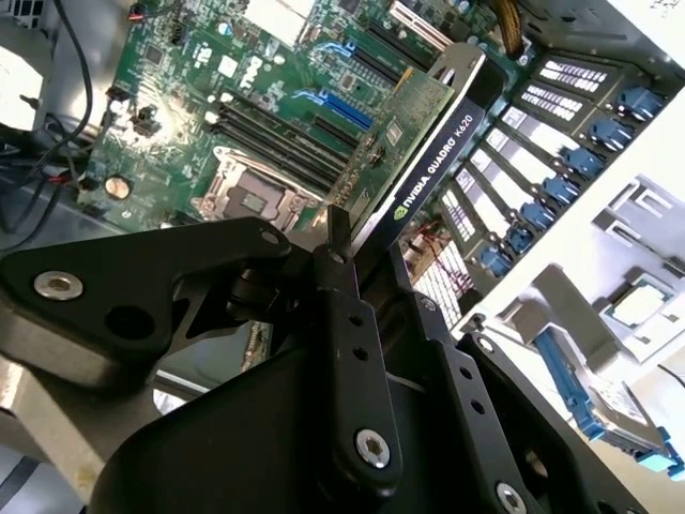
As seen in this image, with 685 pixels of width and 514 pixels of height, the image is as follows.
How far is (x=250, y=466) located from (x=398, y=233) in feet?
0.297

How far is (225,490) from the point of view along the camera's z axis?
0.055m

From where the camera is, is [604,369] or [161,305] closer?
[161,305]

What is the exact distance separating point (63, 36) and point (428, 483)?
0.418 m

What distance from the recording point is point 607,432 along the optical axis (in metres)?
0.359

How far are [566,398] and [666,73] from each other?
11.13 inches

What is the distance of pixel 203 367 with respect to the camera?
336 millimetres

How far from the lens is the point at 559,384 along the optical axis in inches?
15.66

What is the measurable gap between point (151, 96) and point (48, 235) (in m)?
0.145

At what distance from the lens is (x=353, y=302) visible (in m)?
0.098

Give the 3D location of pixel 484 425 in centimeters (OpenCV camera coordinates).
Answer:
(2.6, 3.1, 7.6)

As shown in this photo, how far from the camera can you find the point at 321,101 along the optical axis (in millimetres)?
343

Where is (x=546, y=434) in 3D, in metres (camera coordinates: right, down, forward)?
(0.043, 0.037, 0.088)

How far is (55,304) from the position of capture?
0.202 ft

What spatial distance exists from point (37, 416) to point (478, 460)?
6.8 cm

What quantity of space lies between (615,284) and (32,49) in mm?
561

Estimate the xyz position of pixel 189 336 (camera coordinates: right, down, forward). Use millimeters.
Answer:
(-33, 18, 93)

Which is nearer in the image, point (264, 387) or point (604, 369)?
point (264, 387)

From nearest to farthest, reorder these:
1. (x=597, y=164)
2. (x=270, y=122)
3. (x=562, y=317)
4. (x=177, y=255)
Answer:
(x=177, y=255)
(x=597, y=164)
(x=270, y=122)
(x=562, y=317)

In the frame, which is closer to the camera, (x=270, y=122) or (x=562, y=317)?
(x=270, y=122)

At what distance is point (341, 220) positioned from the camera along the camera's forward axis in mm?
144

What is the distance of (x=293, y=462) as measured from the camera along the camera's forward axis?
2.50 inches

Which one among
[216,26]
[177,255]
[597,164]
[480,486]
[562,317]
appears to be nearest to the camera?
[480,486]
